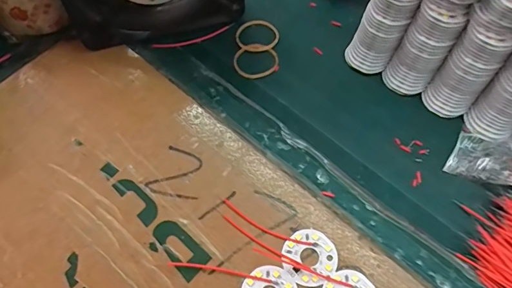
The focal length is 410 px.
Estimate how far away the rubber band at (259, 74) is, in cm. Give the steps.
Edges: (233, 63), (278, 64)
Physical span ≈ 3.3 cm
Span in the image = √((278 - 233)² + (64 - 63)²) = 45 px
Distance = focal length · physical span / span in the image = 410 · 3.3 / 45 = 30.1 cm
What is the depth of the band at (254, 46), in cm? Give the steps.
Edges: (235, 36), (279, 36)
Physical span ≈ 3.3 cm
Span in the image = 279 - 235 = 44 px
Distance = focal length · physical span / span in the image = 410 · 3.3 / 44 = 30.8 cm
